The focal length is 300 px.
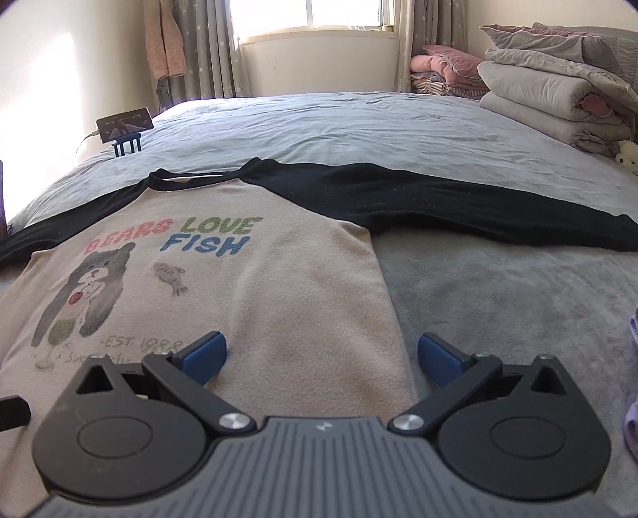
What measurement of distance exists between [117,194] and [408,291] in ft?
1.324

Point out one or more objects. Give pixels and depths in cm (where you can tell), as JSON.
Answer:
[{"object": "purple cloth", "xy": [632, 430]}, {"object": "shirt", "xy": [279, 287], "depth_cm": 18.6}]

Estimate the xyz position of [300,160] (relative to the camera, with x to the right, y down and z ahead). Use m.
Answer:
(-0.030, -0.144, 0.393)

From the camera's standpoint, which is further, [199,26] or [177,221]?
[199,26]

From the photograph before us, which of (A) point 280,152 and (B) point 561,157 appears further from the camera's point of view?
(B) point 561,157

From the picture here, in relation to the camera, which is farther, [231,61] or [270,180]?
[231,61]

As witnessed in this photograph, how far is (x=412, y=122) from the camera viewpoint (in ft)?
2.101

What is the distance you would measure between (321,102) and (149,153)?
0.668m

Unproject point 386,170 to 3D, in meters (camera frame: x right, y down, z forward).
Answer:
(0.075, -0.109, 0.327)

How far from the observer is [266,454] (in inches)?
1.81

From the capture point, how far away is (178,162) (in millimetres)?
460

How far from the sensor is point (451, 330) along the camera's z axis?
152 mm

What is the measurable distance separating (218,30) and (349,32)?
1047 millimetres

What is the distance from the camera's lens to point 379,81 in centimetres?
208.7

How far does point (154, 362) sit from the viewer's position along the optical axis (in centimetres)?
7.4

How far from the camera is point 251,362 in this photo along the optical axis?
14.1cm

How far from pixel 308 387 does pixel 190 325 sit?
0.082 meters

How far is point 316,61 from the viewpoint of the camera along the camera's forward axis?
78.53 inches
